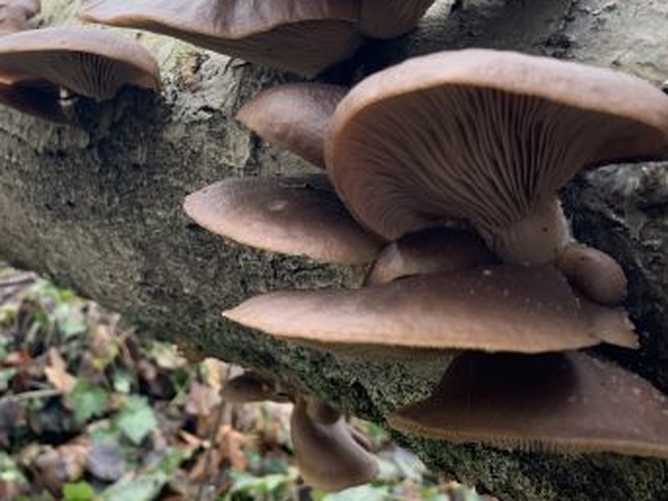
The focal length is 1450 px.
Q1. Need the brown mushroom cap located at 443,312's length. Give it in cm. A rough figure will do. Return JSON.
A1. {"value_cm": 10}

